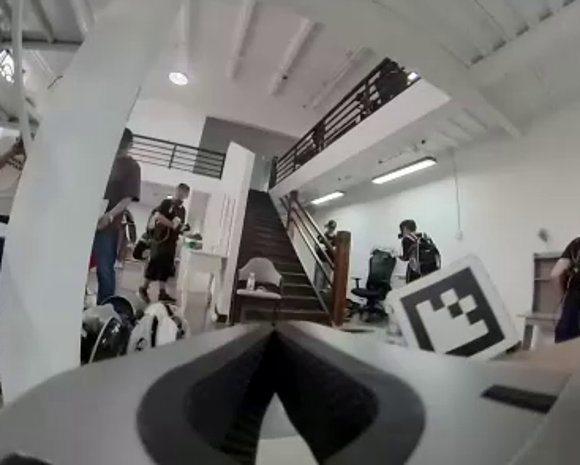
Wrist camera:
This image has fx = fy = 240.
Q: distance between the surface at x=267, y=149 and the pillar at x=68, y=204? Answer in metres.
Somewhere around 6.47 metres.
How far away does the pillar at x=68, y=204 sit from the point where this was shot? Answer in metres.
Somewhere near 0.53 metres.
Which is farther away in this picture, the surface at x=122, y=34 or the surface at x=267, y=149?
The surface at x=267, y=149.
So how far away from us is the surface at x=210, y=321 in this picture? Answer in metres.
The surface at x=210, y=321 sits about 2.26 metres away.
